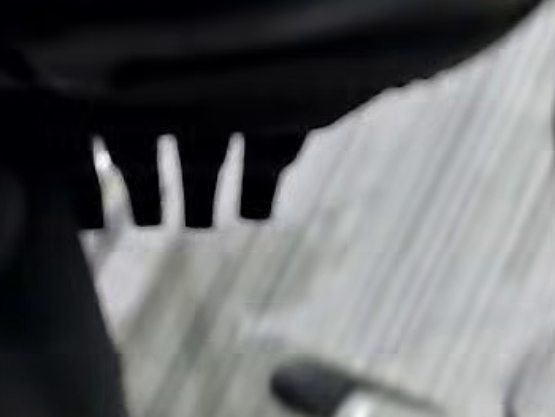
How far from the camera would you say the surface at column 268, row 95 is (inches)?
Roughly 2.6 in
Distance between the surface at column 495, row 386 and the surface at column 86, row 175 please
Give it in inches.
Roughly 24.7 in
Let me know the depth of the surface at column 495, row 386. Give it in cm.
Roughly 60.1 cm
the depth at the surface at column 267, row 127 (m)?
Roughly 0.077 m
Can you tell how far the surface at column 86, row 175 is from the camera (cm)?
Roughly 8.6 cm
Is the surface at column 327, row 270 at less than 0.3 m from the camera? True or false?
False
